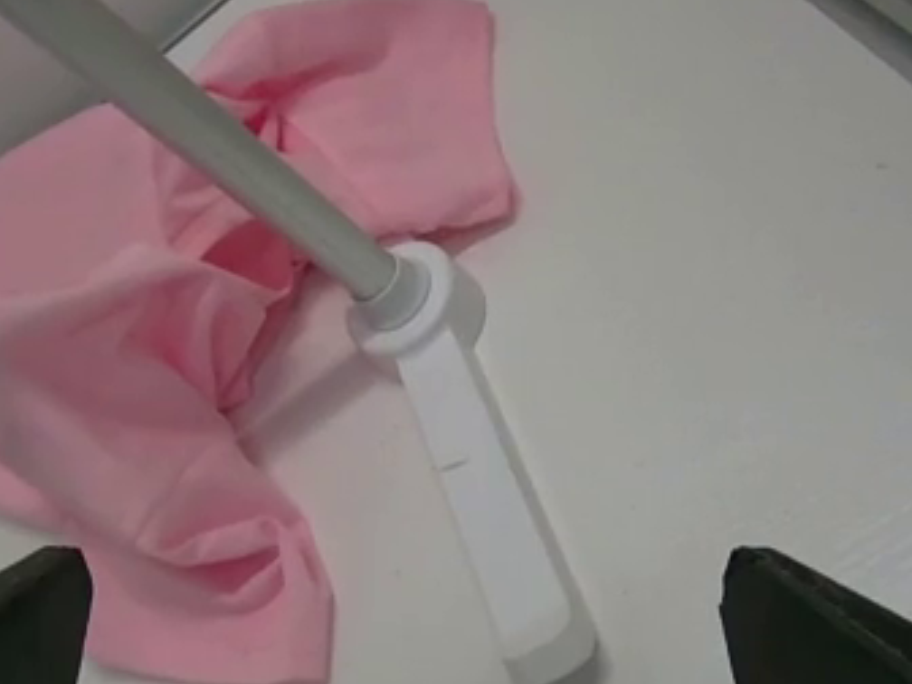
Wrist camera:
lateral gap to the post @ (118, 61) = left by 9cm
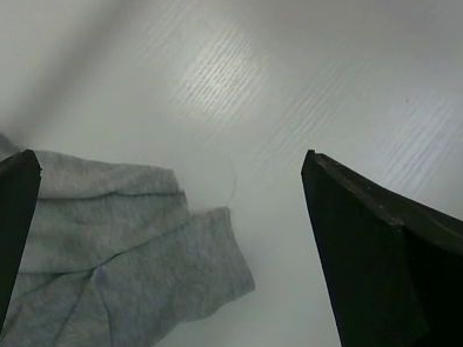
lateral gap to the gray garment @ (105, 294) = left by 6cm
